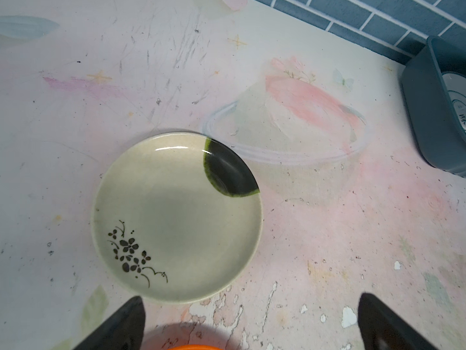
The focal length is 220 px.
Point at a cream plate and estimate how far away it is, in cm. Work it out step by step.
Location: (176, 218)
Edges: (118, 158), (237, 276)
Size in pixels = sqrt((237 - 118)^2 + (276 - 158)^2) = 168 px
Physical size: about 15.2 cm
Distance from the camera = focal length * physical size / size in pixels = 220 * 15.2 / 168 = 19.9 cm
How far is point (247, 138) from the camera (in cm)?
27.9
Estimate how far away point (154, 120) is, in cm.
24.9
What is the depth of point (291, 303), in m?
0.222
